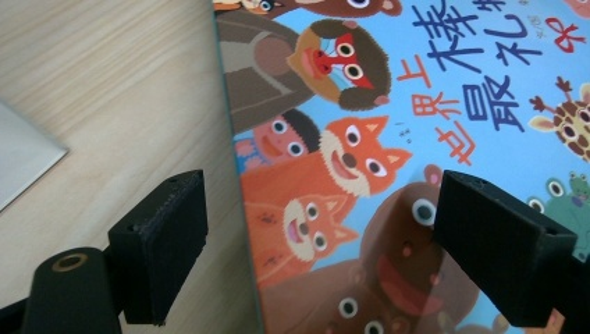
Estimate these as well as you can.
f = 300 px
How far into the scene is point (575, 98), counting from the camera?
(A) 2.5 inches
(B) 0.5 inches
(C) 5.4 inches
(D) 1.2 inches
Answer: C
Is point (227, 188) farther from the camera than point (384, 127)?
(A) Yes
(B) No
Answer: A
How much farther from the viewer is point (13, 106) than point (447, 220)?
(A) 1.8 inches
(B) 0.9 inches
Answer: A
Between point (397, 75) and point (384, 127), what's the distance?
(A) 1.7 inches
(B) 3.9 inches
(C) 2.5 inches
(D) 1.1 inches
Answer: D
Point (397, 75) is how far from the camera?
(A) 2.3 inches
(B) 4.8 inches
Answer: B
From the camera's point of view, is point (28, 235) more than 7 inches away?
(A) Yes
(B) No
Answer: B
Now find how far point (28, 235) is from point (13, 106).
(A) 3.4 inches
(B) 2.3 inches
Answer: B
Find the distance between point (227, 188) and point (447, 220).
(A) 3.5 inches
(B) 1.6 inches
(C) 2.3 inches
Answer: A
